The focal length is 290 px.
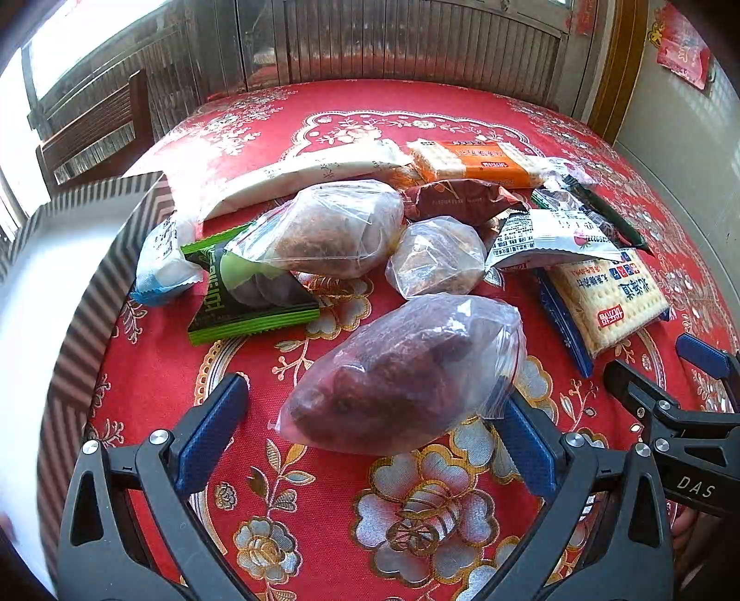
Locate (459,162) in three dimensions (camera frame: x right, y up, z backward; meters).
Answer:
(0.068, 0.102, -0.184)

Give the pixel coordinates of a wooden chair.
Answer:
(93,124)

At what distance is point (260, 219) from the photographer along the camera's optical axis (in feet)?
0.398

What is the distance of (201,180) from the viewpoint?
21.7 cm

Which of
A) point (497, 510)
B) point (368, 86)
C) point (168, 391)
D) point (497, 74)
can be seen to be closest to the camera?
point (497, 510)

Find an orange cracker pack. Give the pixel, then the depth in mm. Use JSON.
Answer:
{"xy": [471, 162], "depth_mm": 185}

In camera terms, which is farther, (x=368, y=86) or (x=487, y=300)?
(x=368, y=86)

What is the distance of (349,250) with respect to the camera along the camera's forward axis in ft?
0.384

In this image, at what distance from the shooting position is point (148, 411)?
4.07 inches

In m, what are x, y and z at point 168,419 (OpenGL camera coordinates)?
(-0.094, -0.056, -0.103)

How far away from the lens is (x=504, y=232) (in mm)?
126

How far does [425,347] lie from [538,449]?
0.159ft

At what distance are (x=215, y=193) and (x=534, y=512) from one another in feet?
0.893

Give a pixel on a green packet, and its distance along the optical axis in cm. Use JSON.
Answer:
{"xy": [244, 291], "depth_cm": 11.3}

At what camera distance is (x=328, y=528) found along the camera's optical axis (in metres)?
0.082

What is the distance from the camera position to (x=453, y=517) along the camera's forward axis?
0.274 ft

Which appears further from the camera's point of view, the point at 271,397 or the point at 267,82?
the point at 267,82

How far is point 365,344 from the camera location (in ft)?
0.262

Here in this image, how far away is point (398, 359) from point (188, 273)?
0.112 m

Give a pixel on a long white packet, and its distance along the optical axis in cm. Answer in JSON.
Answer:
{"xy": [296, 170], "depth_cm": 17.8}

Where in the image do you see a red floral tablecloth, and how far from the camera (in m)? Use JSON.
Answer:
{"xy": [323, 508], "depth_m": 0.087}

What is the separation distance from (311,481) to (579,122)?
78.2 cm
